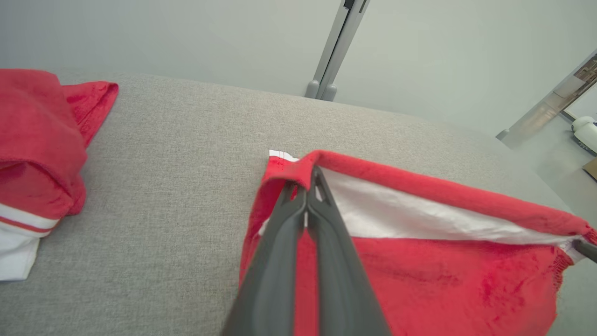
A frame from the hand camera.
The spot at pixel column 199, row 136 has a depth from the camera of 277 mm.
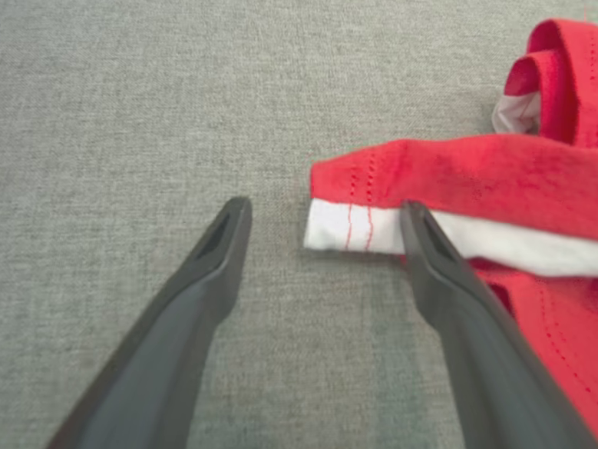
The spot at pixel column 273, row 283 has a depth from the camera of 113 mm.
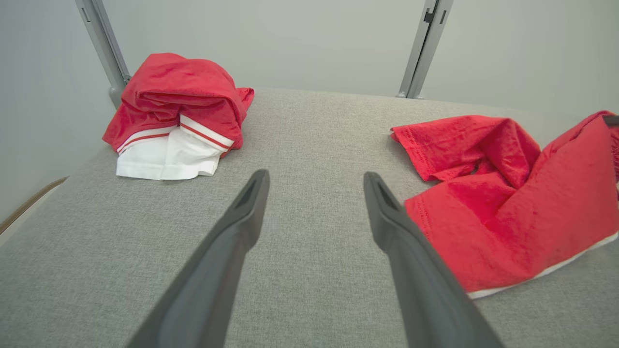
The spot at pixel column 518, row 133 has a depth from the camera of 253 mm.
